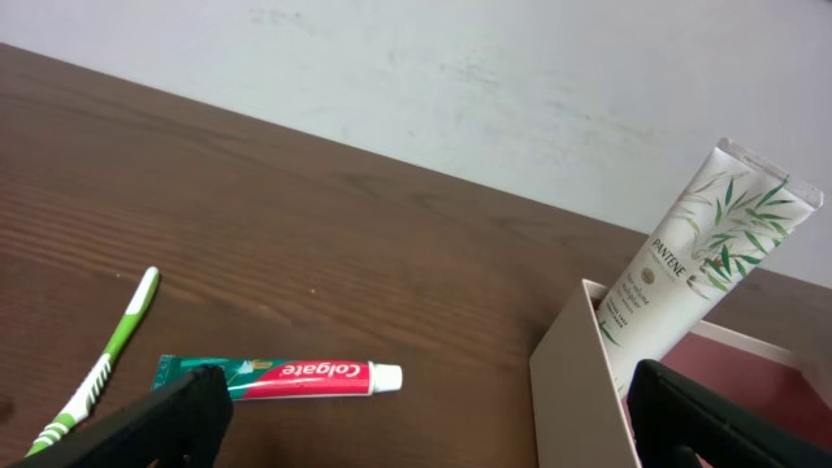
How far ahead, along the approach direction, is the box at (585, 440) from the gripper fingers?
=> 9.4 centimetres
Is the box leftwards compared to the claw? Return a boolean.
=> False
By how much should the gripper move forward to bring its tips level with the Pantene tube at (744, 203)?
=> 12.8 centimetres
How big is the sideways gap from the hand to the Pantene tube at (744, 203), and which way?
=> 16.6 centimetres right
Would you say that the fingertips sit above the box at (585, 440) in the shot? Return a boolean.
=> True
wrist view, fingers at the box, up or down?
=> Down
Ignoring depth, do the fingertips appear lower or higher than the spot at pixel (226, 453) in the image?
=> Higher
